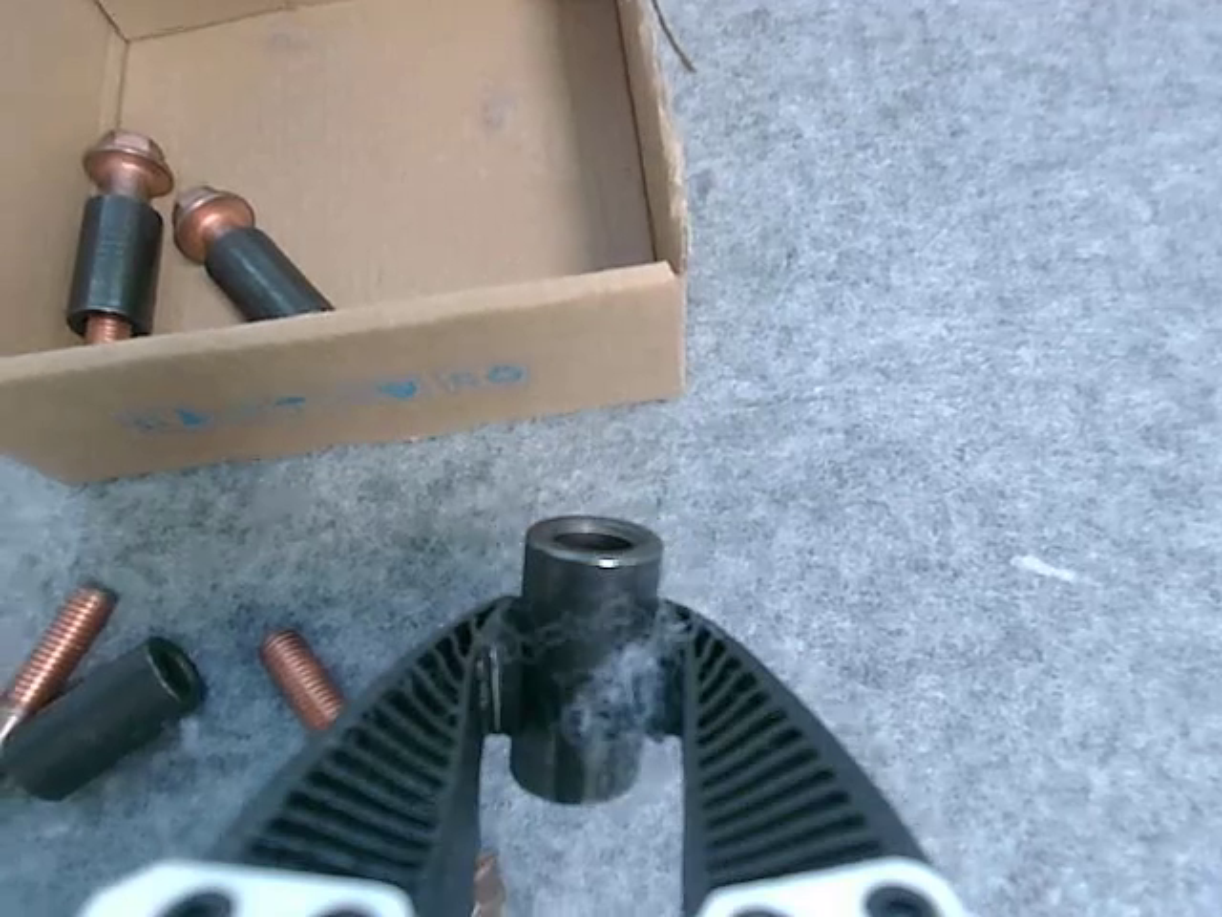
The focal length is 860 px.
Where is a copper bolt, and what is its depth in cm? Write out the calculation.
Position in the image: (205, 211)
Endpoints: (176, 238), (237, 195)
Apparent size = √((237 − 176)² + (238 − 195)²) = 75 px
True size ≈ 1.8 cm
Distance = focal length × true size / apparent size = 860 × 1.8 / 75 = 20.6 cm
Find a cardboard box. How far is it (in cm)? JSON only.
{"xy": [464, 167], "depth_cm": 23.2}
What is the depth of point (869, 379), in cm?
20.3
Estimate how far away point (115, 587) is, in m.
0.200
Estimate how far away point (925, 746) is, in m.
0.174
